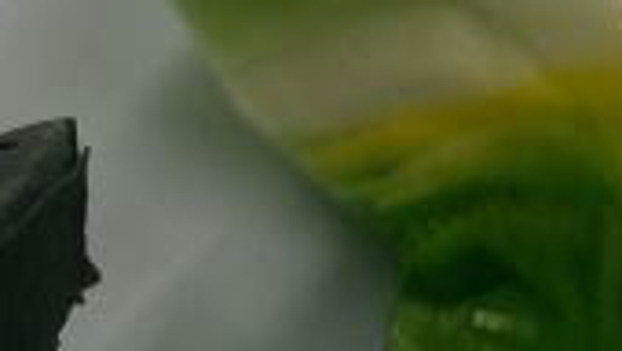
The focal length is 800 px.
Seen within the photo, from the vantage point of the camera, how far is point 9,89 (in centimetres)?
14.8

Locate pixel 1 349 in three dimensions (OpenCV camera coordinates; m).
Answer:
(-0.028, 0.016, 0.073)

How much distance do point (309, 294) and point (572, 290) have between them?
0.066 meters

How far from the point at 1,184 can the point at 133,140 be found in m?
0.072

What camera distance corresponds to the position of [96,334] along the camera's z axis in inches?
5.30

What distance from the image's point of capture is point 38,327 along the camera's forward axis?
3.19 inches

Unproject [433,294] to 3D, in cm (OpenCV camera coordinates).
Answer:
(1.5, 1.5, 10.2)

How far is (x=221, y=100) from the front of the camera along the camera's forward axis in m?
0.157

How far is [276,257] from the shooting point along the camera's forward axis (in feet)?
0.483

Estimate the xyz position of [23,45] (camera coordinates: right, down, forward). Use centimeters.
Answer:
(-5.6, -2.5, 15.2)

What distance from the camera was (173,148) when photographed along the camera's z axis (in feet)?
0.495

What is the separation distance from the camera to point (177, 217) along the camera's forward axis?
5.74 inches

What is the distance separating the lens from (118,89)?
6.03 inches

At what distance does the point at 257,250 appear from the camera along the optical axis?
14.7cm

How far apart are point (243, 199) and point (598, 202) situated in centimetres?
8.0
